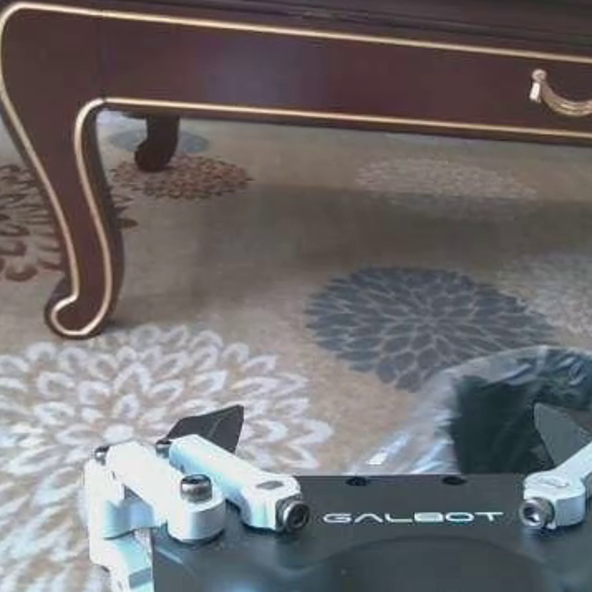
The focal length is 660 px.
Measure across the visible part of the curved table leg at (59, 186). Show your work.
Real size ≈ 40.7 cm
Edges: (38, 3), (77, 337)
Size in pixels = √((77 − 38)² + (337 − 3)²) = 336 px
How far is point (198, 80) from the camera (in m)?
0.73
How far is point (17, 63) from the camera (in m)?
0.70
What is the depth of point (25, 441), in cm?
67.6
